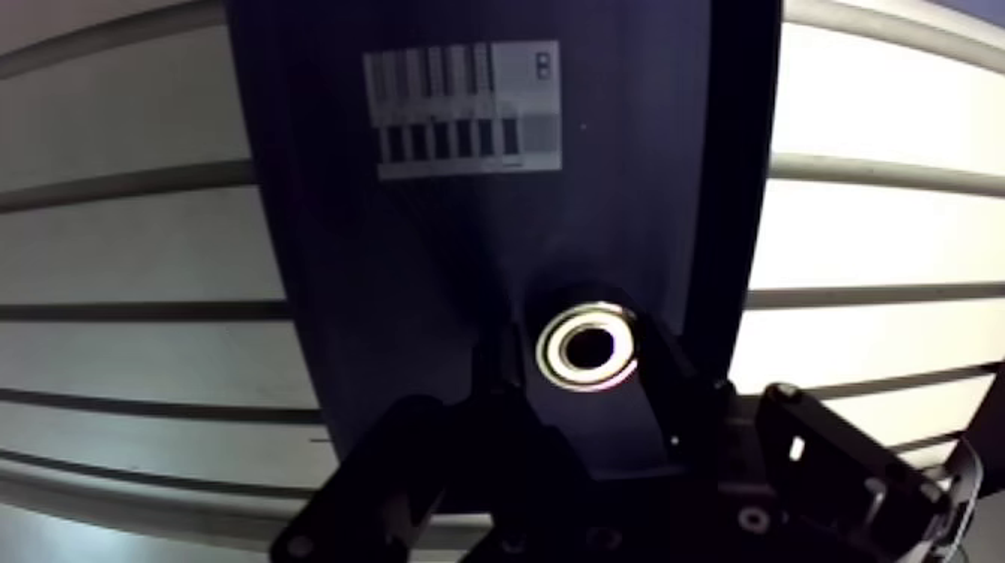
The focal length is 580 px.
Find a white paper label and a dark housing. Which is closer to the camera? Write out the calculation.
White paper label: pixel (464, 110), depth: about 14.5 cm
Dark housing: pixel (391, 270), depth: about 16.9 cm
Compare the depths: 14.5 < 16.9
Closer: white paper label
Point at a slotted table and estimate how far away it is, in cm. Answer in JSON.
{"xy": [136, 225], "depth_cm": 16.8}
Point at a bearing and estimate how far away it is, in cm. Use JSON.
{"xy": [586, 346], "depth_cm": 17.9}
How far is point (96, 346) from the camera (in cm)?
19.5
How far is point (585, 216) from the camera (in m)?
0.162
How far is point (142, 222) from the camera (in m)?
0.167
